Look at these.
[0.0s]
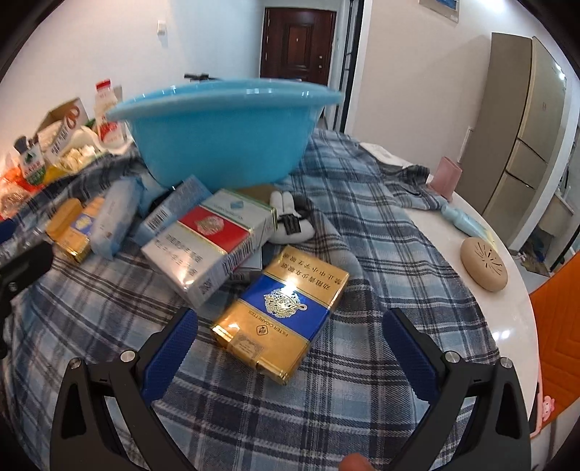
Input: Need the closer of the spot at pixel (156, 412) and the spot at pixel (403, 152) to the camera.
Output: The spot at pixel (156, 412).
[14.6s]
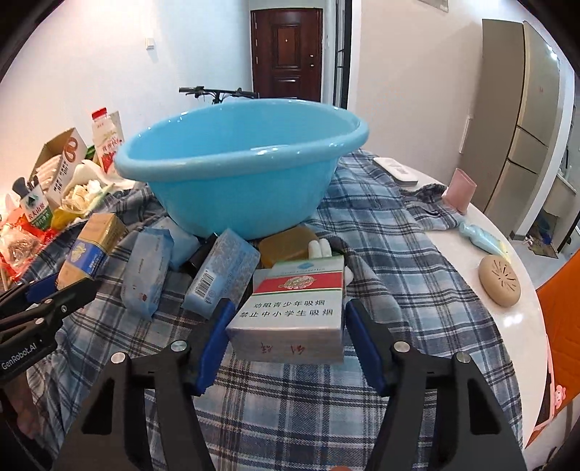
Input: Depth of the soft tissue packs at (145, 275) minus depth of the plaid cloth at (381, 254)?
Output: -56 mm.
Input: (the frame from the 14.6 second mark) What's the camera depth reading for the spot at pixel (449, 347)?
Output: 152 mm.
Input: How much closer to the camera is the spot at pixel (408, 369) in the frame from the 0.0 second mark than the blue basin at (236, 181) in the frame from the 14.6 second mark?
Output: 83 mm.
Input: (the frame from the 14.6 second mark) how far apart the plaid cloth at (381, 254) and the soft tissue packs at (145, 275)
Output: 249 mm.
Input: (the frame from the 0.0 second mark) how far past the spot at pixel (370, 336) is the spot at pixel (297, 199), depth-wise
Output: 82 mm.
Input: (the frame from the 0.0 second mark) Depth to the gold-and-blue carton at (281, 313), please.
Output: 127 mm.
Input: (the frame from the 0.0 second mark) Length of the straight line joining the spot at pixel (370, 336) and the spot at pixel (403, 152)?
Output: 1651 mm.
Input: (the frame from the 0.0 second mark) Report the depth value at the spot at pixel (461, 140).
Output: 1199 mm.
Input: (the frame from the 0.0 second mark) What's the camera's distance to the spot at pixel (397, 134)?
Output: 1302 mm.
